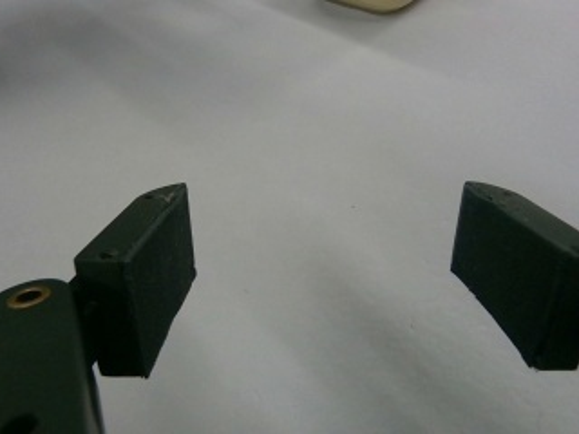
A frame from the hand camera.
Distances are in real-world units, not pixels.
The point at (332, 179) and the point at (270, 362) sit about 88 millimeters from each other.
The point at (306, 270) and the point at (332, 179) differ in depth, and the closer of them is the point at (306, 270).
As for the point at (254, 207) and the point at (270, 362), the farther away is the point at (254, 207).
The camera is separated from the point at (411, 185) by 179 millimeters.
